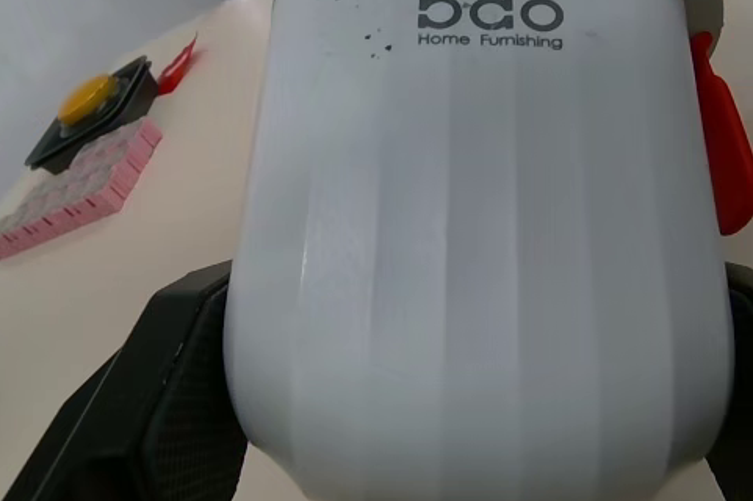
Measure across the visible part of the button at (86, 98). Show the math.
True size ≈ 5.9 cm
Edge pixels: (59, 121), (114, 76)
Size in pixels = √((114 − 59)² + (121 − 76)²) = 71 px
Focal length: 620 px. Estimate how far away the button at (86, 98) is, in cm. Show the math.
Depth = focal length × true size / size in pixels = 620 × 5.9 / 71 = 51.5 cm
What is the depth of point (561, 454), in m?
0.062
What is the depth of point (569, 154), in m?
0.072
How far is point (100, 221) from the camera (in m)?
0.433
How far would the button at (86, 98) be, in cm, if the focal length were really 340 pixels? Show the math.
Depth = focal length × true size / size in pixels = 340 × 5.9 / 71 = 28.3 cm
